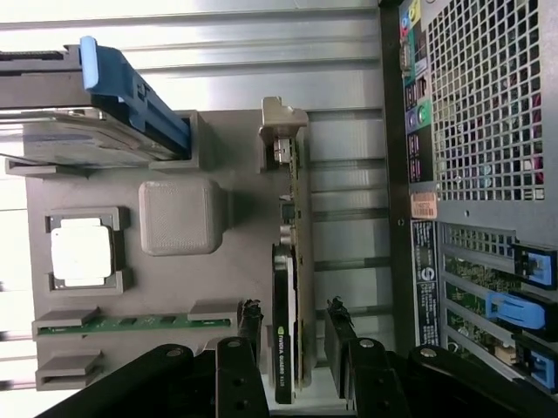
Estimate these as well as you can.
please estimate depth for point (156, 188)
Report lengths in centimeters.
12.6 centimeters.

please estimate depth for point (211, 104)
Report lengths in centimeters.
27.0 centimeters.

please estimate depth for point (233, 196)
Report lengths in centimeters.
26.6 centimeters.

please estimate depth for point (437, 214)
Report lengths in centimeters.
21.9 centimeters.

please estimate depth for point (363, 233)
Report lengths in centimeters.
27.6 centimeters.

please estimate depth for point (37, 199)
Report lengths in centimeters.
26.0 centimeters.

